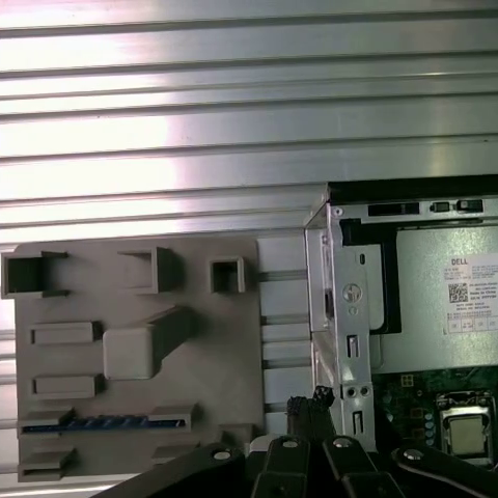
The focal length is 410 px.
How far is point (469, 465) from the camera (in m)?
0.10
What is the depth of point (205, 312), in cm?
36.8
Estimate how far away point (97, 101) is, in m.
0.38
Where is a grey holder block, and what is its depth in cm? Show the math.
Position in the image: (136, 348)
Edges: (139, 322), (157, 372)
Size in the image = sqrt((157 - 139)^2 + (372 - 322)^2) = 53 px
True size: about 3.1 cm
Distance from the camera = focal length * true size / size in the image = 410 * 3.1 / 53 = 24.0 cm
